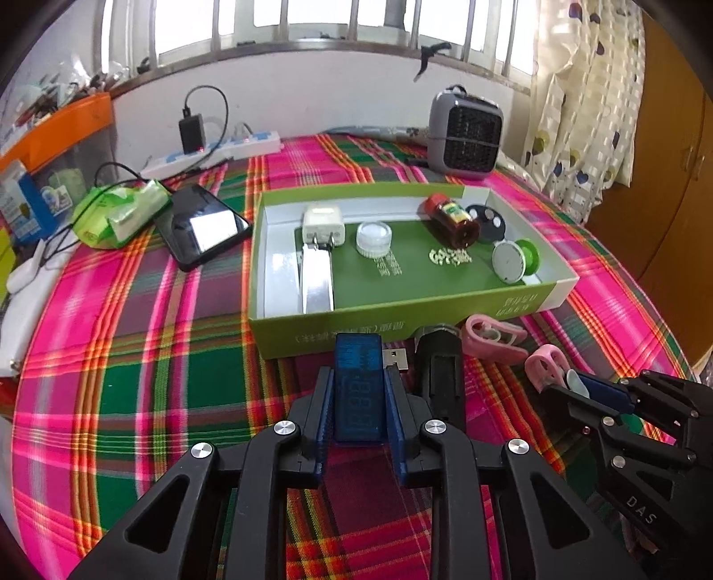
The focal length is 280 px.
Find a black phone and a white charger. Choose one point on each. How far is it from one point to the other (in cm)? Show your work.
Black phone: at (196, 228), depth ≈ 22.2 cm
White charger: at (323, 222), depth ≈ 20.3 cm
Gap in the image plane ≈ 12.6 cm
Depth gap = 22.2 − 20.3 = 1.9 cm
Total distance = √(gap in the image plane² + depth gap²) = √(12.6² + 1.9²) = 12.7 cm
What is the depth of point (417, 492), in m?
0.106
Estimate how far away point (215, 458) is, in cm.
6.0
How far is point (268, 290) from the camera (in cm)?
18.3
